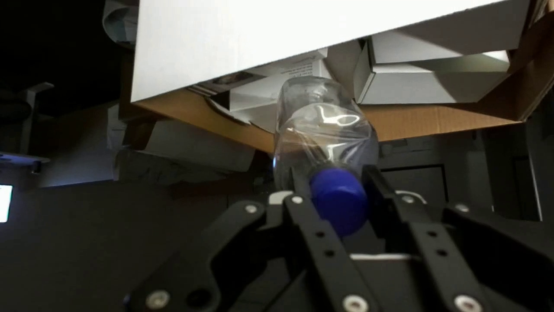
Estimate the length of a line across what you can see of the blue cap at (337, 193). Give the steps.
Actual span ≈ 3.4 cm
Edge pixels: (325, 169), (356, 231)
Apparent span = √((356 − 325)² + (231 − 169)²) = 69 px
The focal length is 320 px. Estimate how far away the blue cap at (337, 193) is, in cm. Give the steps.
Distance from the camera = focal length × actual span ÷ apparent span = 320 × 3.4 ÷ 69 = 15.8 cm
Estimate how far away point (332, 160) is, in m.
0.171
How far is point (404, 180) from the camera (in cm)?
315.2
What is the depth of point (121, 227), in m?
3.078
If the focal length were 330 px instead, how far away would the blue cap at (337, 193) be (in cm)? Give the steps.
Distance from the camera = focal length × actual span ÷ apparent span = 330 × 3.4 ÷ 69 = 16.3 cm
